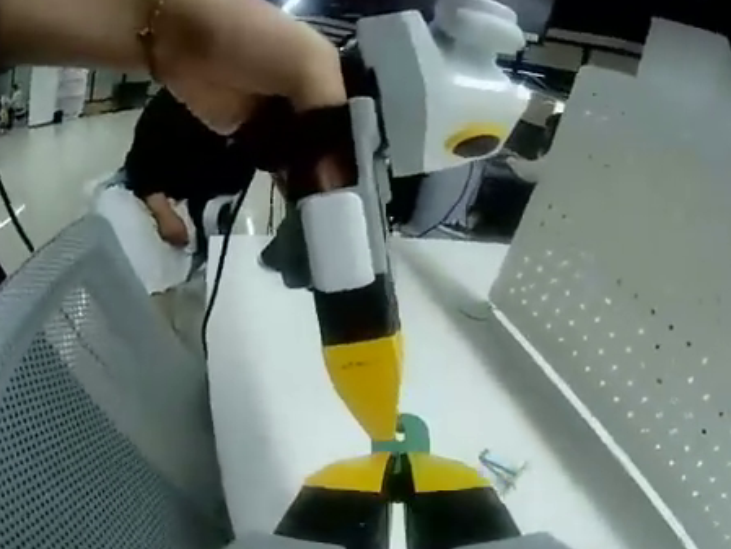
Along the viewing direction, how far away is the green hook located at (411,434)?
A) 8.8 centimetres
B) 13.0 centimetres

B) 13.0 centimetres

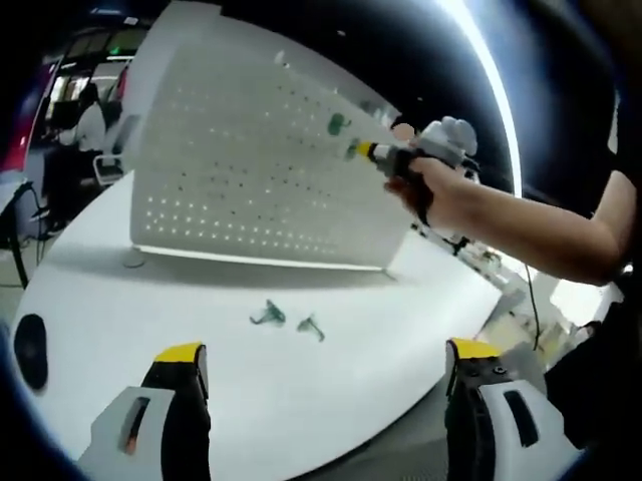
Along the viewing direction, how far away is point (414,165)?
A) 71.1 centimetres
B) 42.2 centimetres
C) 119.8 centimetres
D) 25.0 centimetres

D) 25.0 centimetres

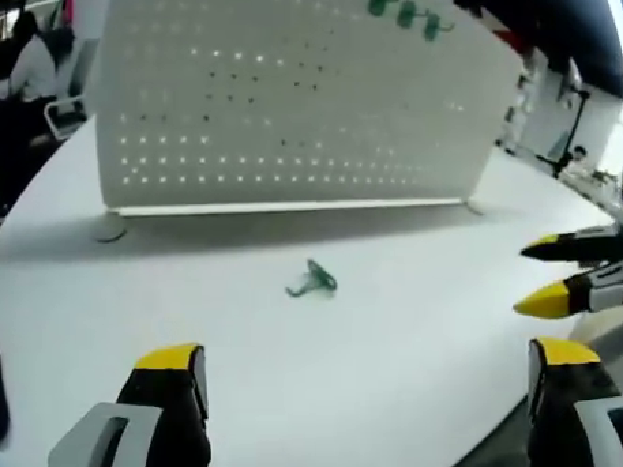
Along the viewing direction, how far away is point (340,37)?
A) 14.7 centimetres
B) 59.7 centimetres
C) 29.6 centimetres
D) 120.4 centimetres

C) 29.6 centimetres

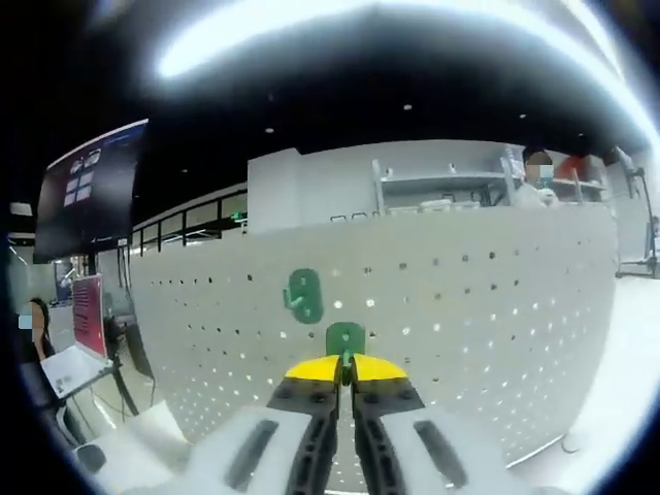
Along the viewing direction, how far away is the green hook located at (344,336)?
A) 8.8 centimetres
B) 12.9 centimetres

B) 12.9 centimetres

